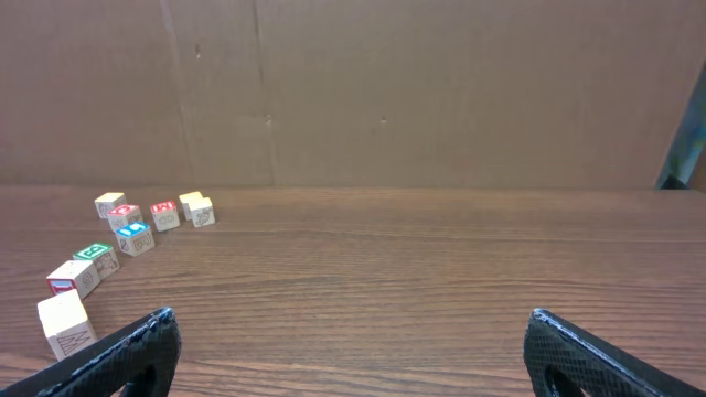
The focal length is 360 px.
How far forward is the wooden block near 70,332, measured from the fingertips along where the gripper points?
15.4 cm
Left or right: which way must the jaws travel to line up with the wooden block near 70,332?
left
